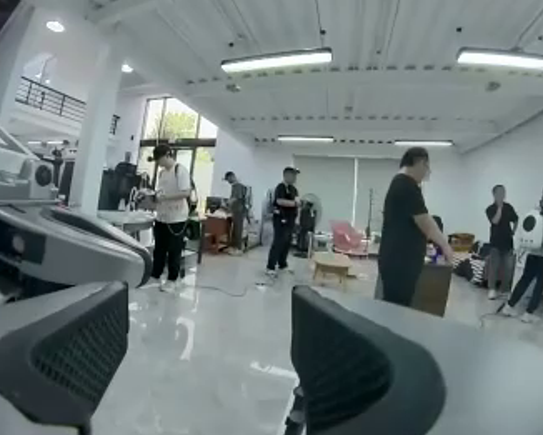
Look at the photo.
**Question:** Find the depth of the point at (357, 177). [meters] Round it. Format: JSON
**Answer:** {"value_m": 5.5}

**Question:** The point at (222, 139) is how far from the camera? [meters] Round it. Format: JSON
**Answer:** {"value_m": 5.2}

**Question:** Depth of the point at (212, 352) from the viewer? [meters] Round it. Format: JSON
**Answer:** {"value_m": 1.8}

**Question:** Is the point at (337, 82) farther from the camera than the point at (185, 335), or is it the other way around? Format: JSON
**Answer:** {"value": "point at (337, 82)"}

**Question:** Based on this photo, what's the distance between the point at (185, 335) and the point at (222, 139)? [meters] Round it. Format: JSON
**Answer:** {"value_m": 4.3}

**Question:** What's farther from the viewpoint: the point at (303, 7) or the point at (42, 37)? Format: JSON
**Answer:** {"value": "point at (42, 37)"}

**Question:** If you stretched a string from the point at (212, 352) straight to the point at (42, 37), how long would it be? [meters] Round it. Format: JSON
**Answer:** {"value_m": 8.2}

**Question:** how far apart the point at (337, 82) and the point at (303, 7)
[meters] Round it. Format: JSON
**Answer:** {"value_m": 1.3}

